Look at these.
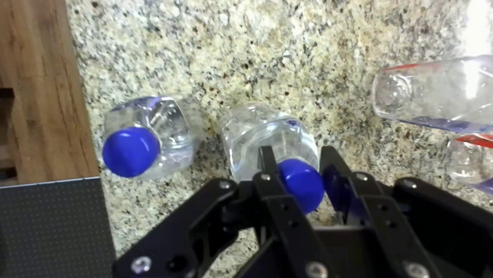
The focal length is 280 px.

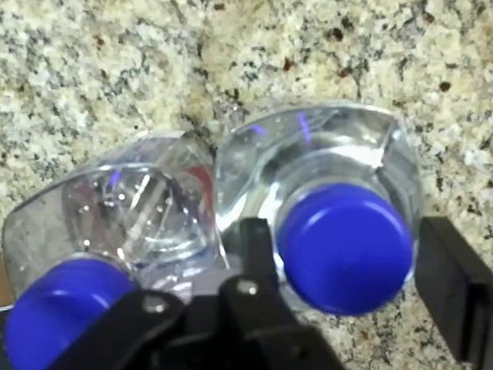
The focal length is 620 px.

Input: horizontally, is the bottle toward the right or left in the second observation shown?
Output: right
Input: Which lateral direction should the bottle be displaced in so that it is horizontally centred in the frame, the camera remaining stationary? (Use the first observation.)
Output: left
